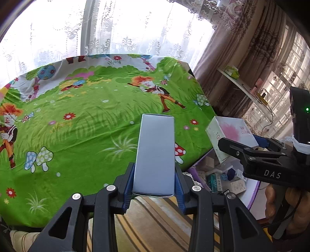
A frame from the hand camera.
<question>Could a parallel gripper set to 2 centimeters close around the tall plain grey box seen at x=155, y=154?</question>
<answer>nope</answer>
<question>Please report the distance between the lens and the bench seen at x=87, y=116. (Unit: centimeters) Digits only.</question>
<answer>29.8</answer>
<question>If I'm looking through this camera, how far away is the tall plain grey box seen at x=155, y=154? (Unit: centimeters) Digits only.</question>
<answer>10.6</answer>
